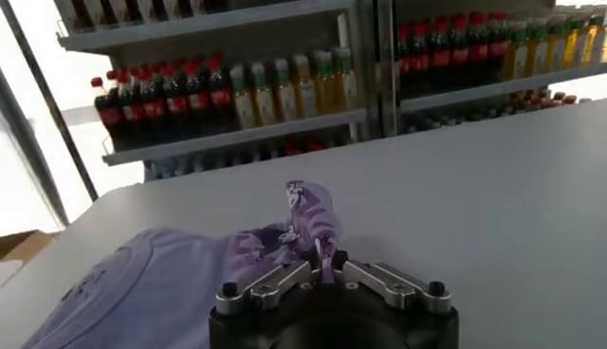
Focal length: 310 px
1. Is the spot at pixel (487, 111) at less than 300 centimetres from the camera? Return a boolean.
true
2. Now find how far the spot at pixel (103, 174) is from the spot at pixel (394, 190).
154.5 centimetres
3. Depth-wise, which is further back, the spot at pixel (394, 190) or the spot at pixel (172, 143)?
the spot at pixel (172, 143)
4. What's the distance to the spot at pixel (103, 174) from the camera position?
150.3 centimetres
